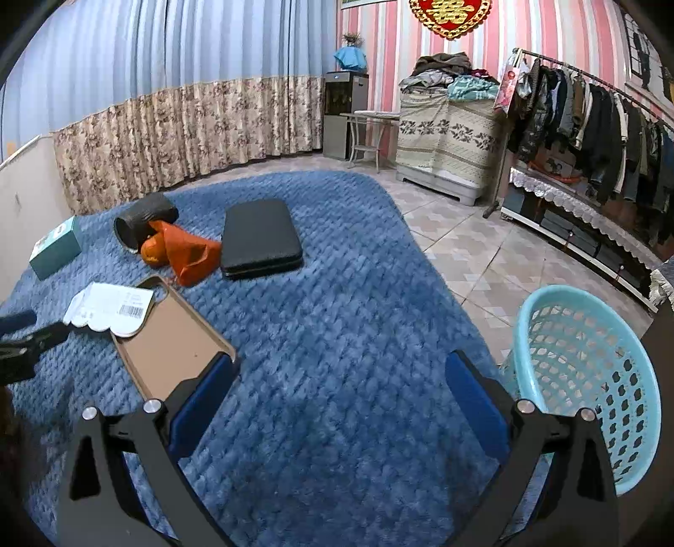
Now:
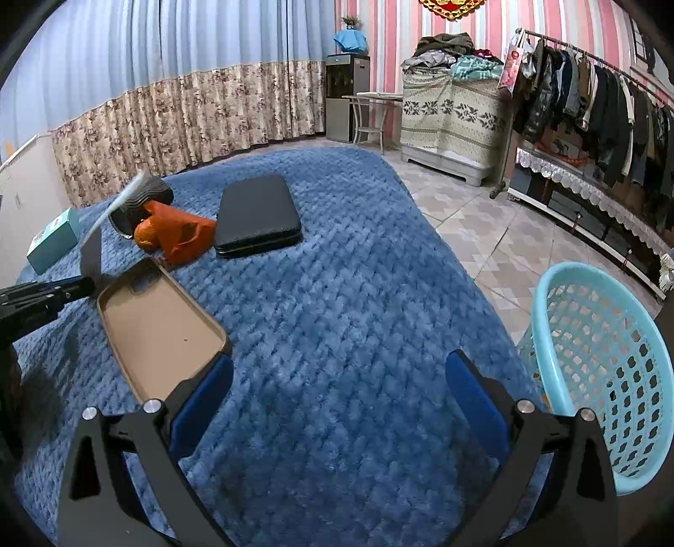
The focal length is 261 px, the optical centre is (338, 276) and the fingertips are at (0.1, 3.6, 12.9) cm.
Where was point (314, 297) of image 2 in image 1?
[315, 319]
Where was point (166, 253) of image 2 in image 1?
[175, 274]
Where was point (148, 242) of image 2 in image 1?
[154, 259]
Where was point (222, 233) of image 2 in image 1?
[227, 255]
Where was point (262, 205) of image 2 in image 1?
[265, 230]
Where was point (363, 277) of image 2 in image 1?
[359, 302]
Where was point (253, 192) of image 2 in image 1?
[256, 217]
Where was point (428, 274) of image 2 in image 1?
[418, 300]
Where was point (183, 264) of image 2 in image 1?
[191, 283]
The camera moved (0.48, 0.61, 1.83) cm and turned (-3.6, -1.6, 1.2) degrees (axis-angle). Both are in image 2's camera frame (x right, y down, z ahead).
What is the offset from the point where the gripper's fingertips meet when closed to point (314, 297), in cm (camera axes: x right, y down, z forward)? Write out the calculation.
Same point in image 1: (315, 319)
Lens distortion: small
Without the rotation = (315, 319) rotated by (3.6, 1.6, -1.2) degrees = (323, 303)
Disparity in x = 323 - 314 = 9 px, too small to triangulate
Estimated depth ~ 17.3 cm
Right of the camera = (x - centre x) * depth / focal length = (314 - 338) * 17.3 / 261 = -1.6 cm
Down from the camera = (y - centre y) * depth / focal length = (297 - 276) * 17.3 / 261 = 1.4 cm
Offset = (right, down, depth) - fingertips = (-1.6, 1.4, 17.3) - (0.1, 3.6, 12.9) = (-1.7, -2.2, 4.4) cm
Between the fingers? no
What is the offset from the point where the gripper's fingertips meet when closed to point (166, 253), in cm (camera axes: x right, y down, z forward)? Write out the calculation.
Same point in image 1: (175, 274)
Lens distortion: too large to triangulate
Estimated depth ~ 19.0 cm
Right of the camera ~ -15.0 cm
Down from the camera ~ -2.0 cm
Offset = (right, down, depth) - fingertips = (-15.0, -2.0, 19.0) - (0.1, 3.6, 12.9) = (-15.1, -5.6, 6.1) cm
Between the fingers? no
